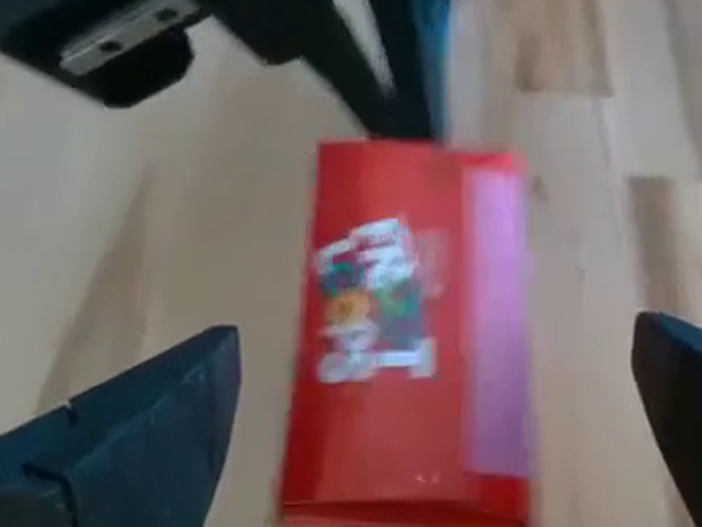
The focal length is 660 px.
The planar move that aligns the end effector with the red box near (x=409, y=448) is 1 centimetre left and 1 centimetre down.
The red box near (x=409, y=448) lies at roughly 10 centimetres from the camera.
